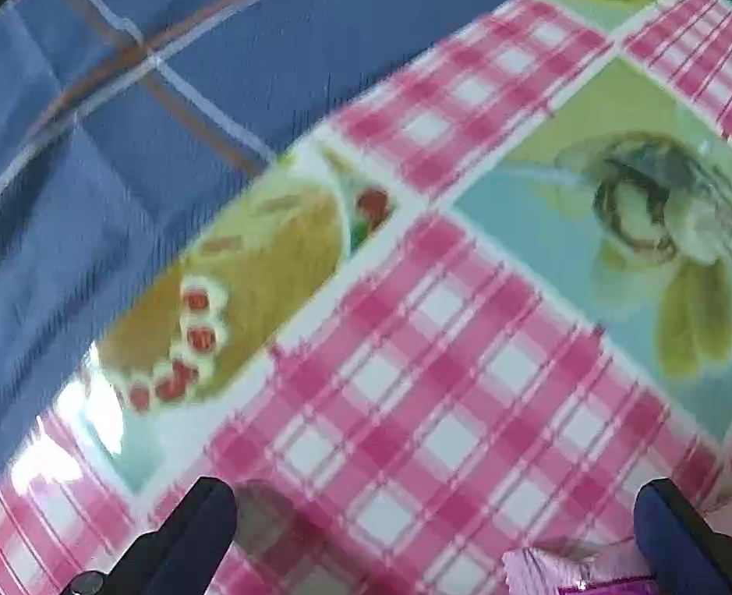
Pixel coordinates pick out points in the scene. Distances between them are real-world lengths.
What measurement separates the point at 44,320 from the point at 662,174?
0.219 metres

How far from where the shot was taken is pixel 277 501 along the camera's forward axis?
115 mm

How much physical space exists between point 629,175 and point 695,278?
42 millimetres

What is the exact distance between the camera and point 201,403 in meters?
0.124

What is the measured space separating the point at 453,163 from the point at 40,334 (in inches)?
5.74

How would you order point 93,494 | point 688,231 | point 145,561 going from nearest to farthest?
point 145,561 < point 93,494 < point 688,231

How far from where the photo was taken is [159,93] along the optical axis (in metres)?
0.163

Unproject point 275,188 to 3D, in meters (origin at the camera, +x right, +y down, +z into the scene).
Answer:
(-0.029, -0.034, 0.146)

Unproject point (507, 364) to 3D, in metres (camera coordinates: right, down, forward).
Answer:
(0.038, 0.018, 0.125)

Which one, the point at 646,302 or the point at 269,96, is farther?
the point at 269,96

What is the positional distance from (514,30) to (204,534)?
0.205 meters

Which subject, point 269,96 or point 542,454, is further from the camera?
point 269,96

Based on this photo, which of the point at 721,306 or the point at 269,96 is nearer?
the point at 721,306

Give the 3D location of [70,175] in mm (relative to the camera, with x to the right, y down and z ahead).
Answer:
(-112, -48, 151)

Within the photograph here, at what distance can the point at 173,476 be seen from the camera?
117 mm

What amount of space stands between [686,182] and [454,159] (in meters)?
0.088

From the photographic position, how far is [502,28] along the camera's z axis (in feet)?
0.563

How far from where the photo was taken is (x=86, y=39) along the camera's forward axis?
0.180 m

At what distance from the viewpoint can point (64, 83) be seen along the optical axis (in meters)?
0.169

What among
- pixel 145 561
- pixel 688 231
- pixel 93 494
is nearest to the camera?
pixel 145 561

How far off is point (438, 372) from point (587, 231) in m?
0.066

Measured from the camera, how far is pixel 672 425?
11.6cm

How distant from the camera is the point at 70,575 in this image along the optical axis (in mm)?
106
